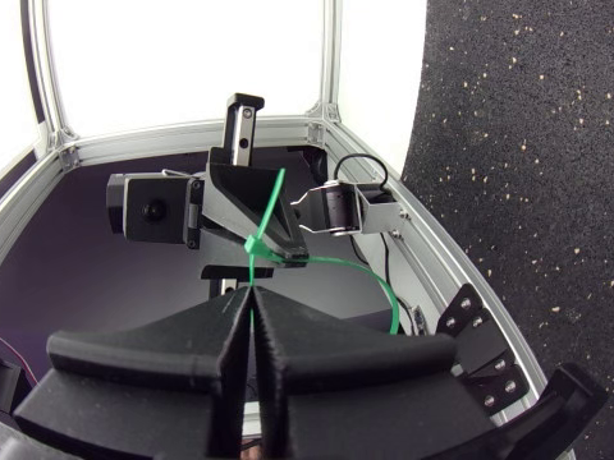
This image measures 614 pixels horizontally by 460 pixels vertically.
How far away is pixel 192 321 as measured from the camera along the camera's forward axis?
59 mm

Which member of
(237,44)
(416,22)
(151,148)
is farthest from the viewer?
(151,148)

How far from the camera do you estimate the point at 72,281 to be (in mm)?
615

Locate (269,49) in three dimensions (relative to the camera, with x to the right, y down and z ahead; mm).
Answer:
(-77, -451, 621)

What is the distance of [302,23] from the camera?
59.7 centimetres

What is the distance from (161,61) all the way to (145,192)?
60.6 centimetres

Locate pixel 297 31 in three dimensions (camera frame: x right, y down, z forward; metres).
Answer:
(-0.003, -0.496, 0.607)

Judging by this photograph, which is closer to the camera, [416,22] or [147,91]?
[416,22]

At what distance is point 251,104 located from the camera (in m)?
0.17

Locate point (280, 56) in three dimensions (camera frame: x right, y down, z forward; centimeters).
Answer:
(-5.1, -43.7, 64.2)

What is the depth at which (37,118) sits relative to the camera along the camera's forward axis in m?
0.46

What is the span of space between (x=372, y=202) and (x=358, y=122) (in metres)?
0.26

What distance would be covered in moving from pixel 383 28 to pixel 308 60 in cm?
27.9

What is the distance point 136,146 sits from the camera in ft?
2.10

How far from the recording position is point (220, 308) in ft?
0.24

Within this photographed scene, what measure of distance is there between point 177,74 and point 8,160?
1.546 feet

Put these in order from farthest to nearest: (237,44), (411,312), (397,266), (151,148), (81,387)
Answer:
(151,148) → (237,44) → (397,266) → (411,312) → (81,387)

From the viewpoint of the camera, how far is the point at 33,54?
373 mm

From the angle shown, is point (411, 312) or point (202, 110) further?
point (202, 110)

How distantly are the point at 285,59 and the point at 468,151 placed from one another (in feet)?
1.76

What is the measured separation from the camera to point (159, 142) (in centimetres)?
65.5

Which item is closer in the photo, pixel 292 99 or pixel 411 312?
pixel 411 312

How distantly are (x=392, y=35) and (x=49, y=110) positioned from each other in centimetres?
82.6
